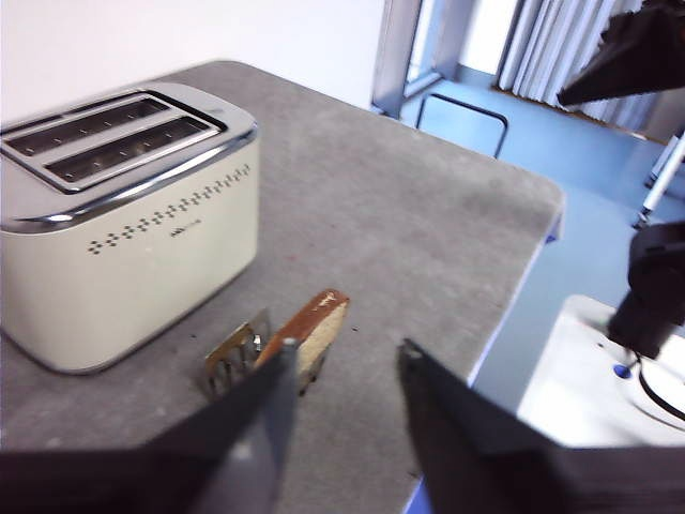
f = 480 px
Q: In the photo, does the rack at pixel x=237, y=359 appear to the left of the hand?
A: yes
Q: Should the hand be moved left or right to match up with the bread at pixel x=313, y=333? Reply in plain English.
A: The bread at pixel x=313, y=333 is positioned to the gripper's left.
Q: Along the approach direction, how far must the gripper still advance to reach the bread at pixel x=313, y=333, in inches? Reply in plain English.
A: The forward distance from the fingertips along the approach axis to the bread at pixel x=313, y=333 is 7.5 in.
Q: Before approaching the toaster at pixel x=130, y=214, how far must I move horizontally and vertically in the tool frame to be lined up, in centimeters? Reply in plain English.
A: Aligning the claw with the toaster at pixel x=130, y=214 in the gripper's frame takes 16.6 cm to the left and 2.7 cm down.
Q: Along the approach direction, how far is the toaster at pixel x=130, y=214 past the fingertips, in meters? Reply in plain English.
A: Along where the gripper points, the separation between its tips and the toaster at pixel x=130, y=214 is 0.249 m.
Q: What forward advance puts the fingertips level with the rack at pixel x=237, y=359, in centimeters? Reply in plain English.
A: To be level with the rack at pixel x=237, y=359, the gripper must still advance 29.7 cm.
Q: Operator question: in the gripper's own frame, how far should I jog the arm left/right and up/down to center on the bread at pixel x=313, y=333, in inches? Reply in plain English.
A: In the gripper's own frame, pointing the fingers straight at the bread at pixel x=313, y=333 calls for a shift of 1.1 in to the left and 3.8 in down.
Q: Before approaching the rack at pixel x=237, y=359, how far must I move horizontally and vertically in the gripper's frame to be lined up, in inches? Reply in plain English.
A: The alignment correction needed for the rack at pixel x=237, y=359 in the end effector's frame is 4.3 in to the left and 7.2 in down.
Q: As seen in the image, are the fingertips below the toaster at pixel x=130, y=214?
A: Yes.
